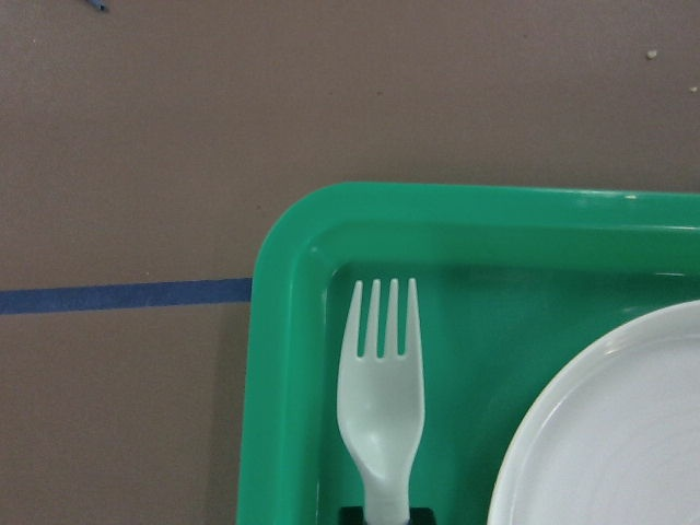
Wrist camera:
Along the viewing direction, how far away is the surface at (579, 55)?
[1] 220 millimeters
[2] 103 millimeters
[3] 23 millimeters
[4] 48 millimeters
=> 1
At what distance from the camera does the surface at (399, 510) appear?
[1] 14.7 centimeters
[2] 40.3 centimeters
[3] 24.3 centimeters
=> 1
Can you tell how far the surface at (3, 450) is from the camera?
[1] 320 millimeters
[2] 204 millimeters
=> 2
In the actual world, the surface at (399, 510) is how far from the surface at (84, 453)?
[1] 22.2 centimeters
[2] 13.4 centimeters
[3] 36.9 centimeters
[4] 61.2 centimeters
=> 2
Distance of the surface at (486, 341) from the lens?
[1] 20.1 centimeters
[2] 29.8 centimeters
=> 1
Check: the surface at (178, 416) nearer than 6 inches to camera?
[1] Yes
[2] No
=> 2
